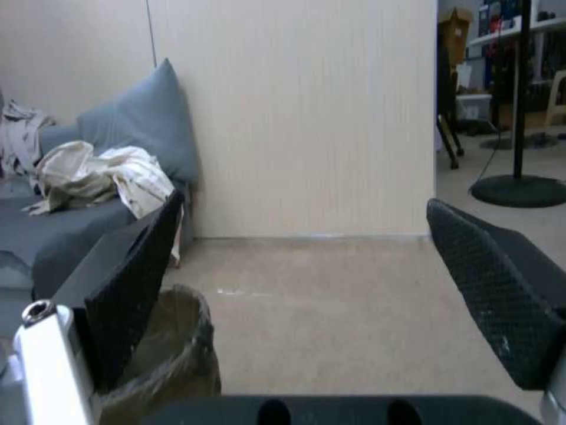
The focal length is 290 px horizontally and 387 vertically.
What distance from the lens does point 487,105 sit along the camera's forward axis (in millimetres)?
3102

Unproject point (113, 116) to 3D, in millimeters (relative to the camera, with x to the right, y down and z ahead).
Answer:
(-832, -347, 1393)

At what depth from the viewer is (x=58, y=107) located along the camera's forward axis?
5.396 feet

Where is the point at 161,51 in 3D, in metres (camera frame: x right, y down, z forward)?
(-0.600, -0.585, 1.396)

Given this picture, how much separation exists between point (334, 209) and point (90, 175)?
103.7 cm

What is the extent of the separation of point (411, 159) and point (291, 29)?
0.650m

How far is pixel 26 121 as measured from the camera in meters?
1.636

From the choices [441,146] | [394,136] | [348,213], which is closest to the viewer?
[394,136]

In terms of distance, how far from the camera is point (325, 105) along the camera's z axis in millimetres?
1244

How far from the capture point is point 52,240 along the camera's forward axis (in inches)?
34.55

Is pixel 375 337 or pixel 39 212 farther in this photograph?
pixel 39 212

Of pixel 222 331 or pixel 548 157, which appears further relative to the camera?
pixel 548 157

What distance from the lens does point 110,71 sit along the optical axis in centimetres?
150.3

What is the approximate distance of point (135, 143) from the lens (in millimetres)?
1355

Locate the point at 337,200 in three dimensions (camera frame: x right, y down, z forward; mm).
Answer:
(243, -39, 1314)

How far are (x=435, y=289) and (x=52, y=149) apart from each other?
6.299ft

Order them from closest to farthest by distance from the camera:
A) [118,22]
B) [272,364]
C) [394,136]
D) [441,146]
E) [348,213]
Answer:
[272,364], [394,136], [348,213], [118,22], [441,146]

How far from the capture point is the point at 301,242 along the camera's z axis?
1.356m

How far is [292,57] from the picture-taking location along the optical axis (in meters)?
1.238

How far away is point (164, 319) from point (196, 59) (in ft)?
3.514

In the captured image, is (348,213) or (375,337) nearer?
(375,337)

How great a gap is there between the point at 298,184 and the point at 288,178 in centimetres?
5.2

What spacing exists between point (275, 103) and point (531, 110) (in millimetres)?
3546
